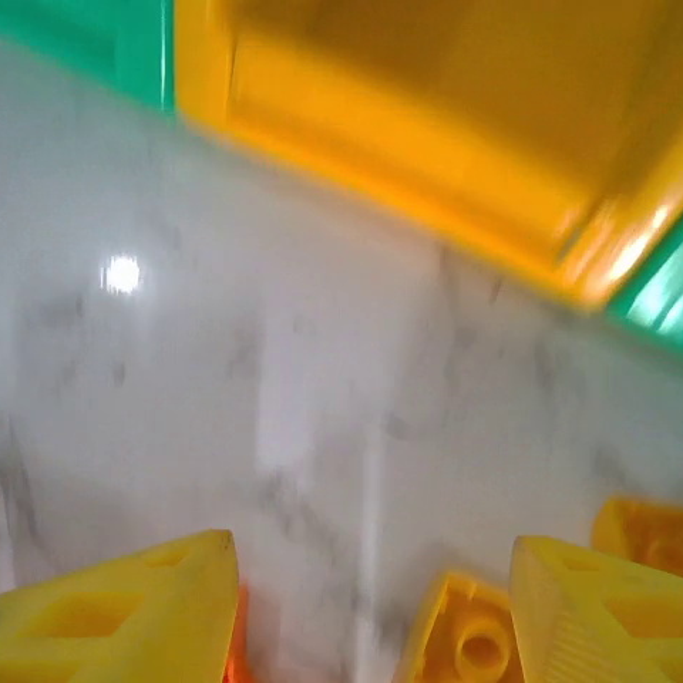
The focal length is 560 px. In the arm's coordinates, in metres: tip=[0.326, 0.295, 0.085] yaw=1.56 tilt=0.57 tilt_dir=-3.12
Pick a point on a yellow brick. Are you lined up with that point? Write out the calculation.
Yellow brick: pixel (464, 642)
Spot straight below the gripper: (380, 502)
Offset right in the picture ~ 0.021 m
Offset up in the picture ~ -0.032 m
Picture right, in the arm's axes = (cos(yaw), sin(yaw)) = (cos(1.56), sin(1.56)) = (0.011, 1.000)
Picture up, in the arm's axes = (-sin(yaw), cos(yaw)) = (-1.000, 0.011)
Move = offset right * picture right + offset up * picture up = 0.021 * (0.011, 1.000) + (-0.032) * (-1.000, 0.011) = (0.032, 0.021) m
New position = tip + move = (0.326, 0.295) + (0.032, 0.021) = (0.358, 0.316) m
Distance to move = sqrt(0.032**2 + 0.021**2) = 0.038 m
Lined up (within 0.02 m)? 0.038 >= 0.02, so no
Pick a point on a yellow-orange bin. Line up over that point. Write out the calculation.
Yellow-orange bin: pixel (484, 100)
Spot straight below the gripper: (380, 502)
Offset right in the picture ~ 0.032 m
Offset up in the picture ~ 0.120 m
Picture right, in the arm's axes = (cos(yaw), sin(yaw)) = (cos(1.56), sin(1.56)) = (0.011, 1.000)
Picture up, in the arm's axes = (-sin(yaw), cos(yaw)) = (-1.000, 0.011)
Move = offset right * picture right + offset up * picture up = 0.032 * (0.011, 1.000) + 0.120 * (-1.000, 0.011) = (-0.120, 0.033) m
New position = tip + move = (0.326, 0.295) + (-0.120, 0.033) = (0.206, 0.328) m
Distance to move = sqrt((-0.120)**2 + 0.033**2) = 0.124 m
Lined up before moving (within 0.02 m)? 0.124 >= 0.02, so no
